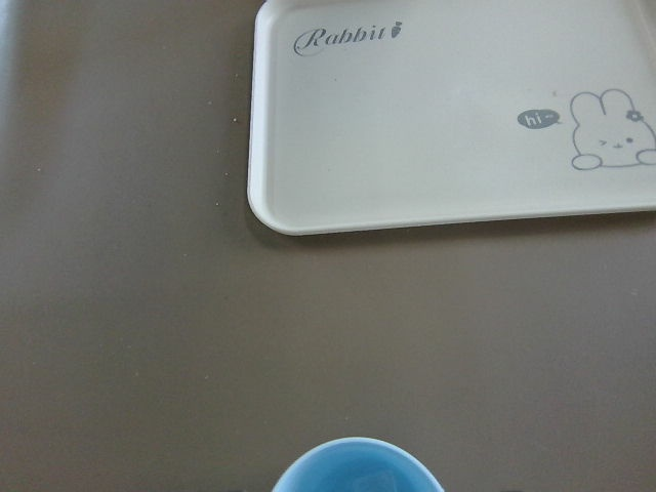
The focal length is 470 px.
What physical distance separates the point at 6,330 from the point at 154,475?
0.473 feet

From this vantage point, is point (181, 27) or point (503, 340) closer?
point (503, 340)

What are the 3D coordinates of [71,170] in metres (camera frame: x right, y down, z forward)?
(-0.196, -0.056, 0.360)

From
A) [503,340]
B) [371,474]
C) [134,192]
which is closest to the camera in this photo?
[371,474]

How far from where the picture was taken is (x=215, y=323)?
0.989 feet

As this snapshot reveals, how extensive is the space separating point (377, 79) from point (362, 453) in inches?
10.58

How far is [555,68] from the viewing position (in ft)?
1.139

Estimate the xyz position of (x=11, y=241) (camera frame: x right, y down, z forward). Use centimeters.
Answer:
(-22.9, -0.2, 34.1)

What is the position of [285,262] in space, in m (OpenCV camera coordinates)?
(-0.029, 0.012, 0.312)

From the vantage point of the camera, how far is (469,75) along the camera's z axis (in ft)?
1.157

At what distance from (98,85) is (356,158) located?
0.744 ft

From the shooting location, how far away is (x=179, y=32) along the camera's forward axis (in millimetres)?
403

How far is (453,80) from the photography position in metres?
0.353

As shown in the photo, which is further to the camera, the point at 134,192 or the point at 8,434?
the point at 134,192

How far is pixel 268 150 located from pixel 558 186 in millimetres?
200

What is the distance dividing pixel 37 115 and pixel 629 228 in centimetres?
44.6

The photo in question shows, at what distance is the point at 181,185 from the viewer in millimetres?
344

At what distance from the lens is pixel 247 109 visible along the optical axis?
36.4cm

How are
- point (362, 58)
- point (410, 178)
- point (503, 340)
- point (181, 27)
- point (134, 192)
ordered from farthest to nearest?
point (181, 27), point (362, 58), point (134, 192), point (410, 178), point (503, 340)

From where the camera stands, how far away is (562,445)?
25.4cm

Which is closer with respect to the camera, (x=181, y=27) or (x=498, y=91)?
(x=498, y=91)

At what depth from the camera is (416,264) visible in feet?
0.990

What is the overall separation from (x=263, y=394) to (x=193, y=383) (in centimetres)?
4.5
